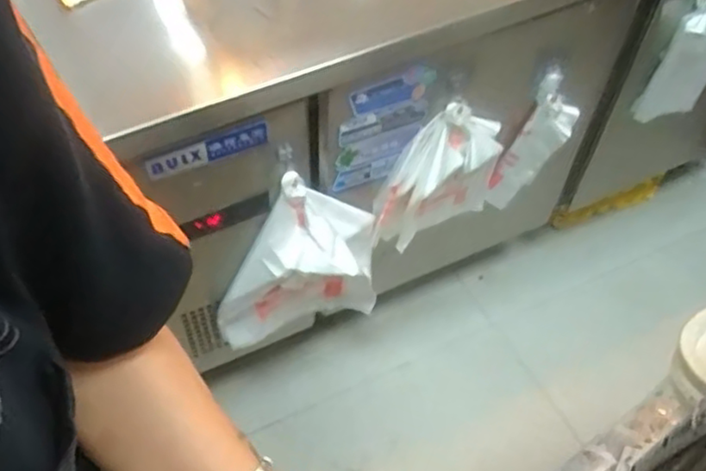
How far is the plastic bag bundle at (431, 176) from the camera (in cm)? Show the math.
Opposite edges: (479, 116), (400, 252)
Physical size ≈ 26.3 cm
Apparent size = √((479 - 400)² + (252 - 116)²) = 157 px
Focal length ≈ 690 px
Distance = focal length × physical size / apparent size = 690 × 26.3 / 157 = 115.6 cm
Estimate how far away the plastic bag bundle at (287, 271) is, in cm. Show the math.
Opposite edges: (288, 171), (288, 324)
Physical size ≈ 25.4 cm
Apparent size = 324 - 171 = 153 px
Distance = focal length × physical size / apparent size = 690 × 25.4 / 153 = 114.5 cm
